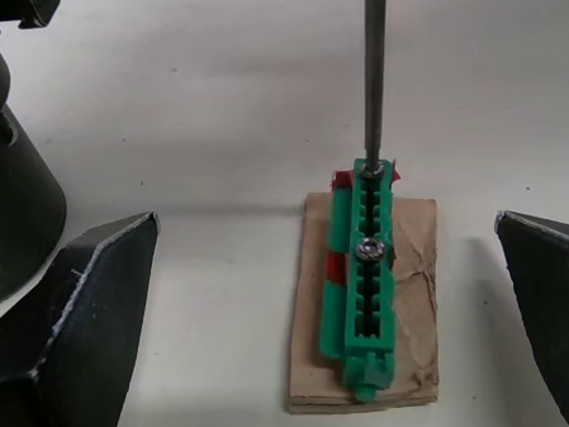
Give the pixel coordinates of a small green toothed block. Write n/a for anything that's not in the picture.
(x=360, y=275)
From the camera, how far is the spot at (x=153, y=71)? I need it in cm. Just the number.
15.9
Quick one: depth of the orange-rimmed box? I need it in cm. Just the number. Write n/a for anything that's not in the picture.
n/a
